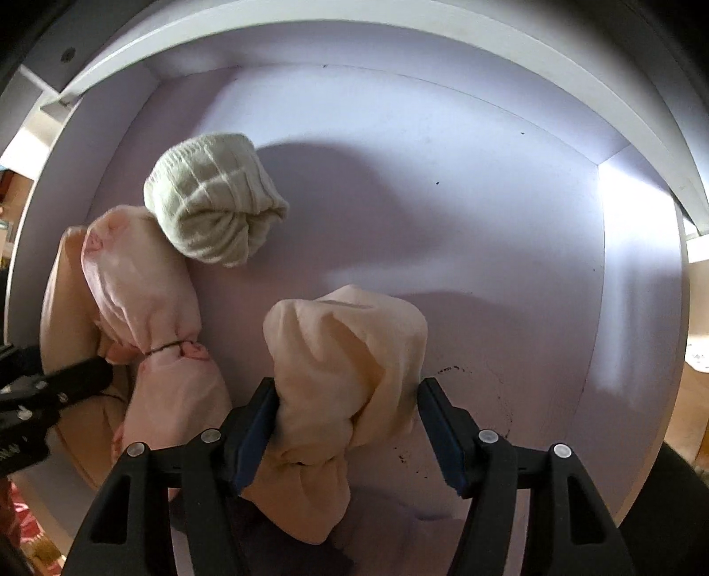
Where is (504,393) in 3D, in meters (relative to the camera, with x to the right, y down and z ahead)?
(0.088, 0.048, 0.131)

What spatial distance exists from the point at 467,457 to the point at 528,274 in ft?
0.39

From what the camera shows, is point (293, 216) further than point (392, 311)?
Yes

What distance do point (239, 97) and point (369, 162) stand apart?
12.5 centimetres

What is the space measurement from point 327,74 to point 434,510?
311 mm

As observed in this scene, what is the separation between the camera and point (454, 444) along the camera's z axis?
69 mm

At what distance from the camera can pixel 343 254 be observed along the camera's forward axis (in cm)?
14.2

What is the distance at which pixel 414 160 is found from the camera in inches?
5.64

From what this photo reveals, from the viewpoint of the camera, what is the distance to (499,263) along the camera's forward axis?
0.445 ft

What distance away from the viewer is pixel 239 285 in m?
0.15

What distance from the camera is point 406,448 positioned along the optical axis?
13.7 centimetres

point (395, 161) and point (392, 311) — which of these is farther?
point (395, 161)

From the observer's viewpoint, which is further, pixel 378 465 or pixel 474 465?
pixel 378 465

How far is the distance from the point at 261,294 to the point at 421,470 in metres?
0.14

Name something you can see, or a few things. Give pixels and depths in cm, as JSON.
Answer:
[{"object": "drawer", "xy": [488, 200], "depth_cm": 13.8}]

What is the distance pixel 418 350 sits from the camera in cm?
10.6

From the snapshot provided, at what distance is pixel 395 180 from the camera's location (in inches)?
5.62

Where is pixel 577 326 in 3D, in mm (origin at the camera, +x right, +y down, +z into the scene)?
(145, 11, 129)
